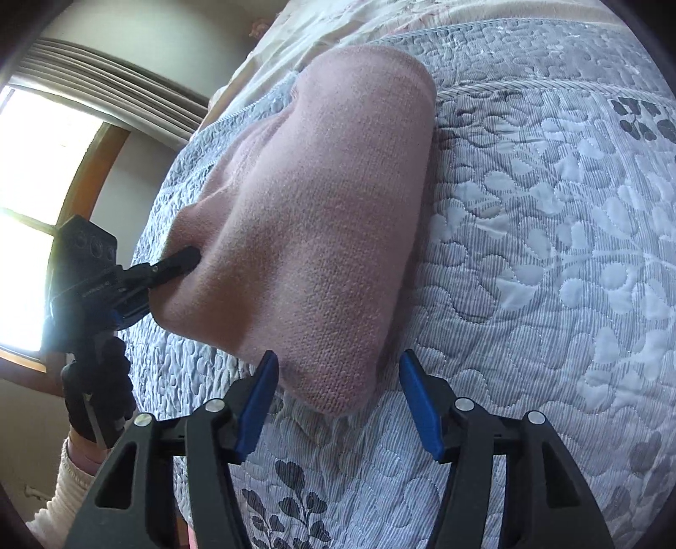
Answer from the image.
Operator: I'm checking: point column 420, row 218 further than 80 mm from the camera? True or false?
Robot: True
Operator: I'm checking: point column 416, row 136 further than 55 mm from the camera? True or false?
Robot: True
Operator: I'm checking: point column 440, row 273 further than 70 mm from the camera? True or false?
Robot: True
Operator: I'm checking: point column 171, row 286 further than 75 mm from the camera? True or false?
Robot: True
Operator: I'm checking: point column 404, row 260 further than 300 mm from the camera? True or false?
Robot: False
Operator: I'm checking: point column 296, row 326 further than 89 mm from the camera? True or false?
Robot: True
